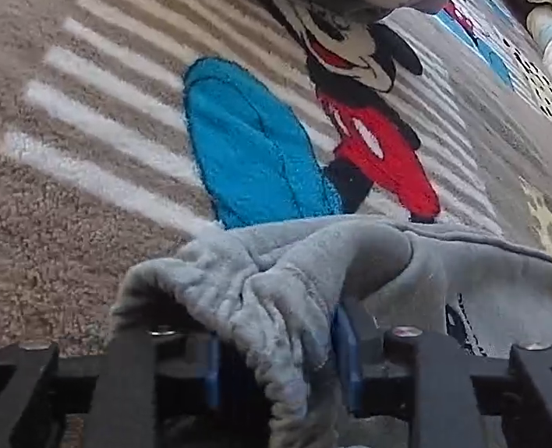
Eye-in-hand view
The z-distance from the camera to pixel column 289, row 314 is 12.3cm.
Pixel column 250, row 297 is at a depth of 12.4cm.
The distance between the lens and pixel column 485, row 46 is 73.6cm.
Comparing pixel column 361, row 22 and pixel column 103, row 6, the more distant object is pixel column 361, row 22.
Pixel column 361, row 22 lies at a distance from pixel column 485, row 46 of about 40.2cm.
In camera coordinates, pixel column 509, row 216 has a depth of 40.5cm.
The estimated depth of pixel column 416, row 84 from the camera is 41.0cm.
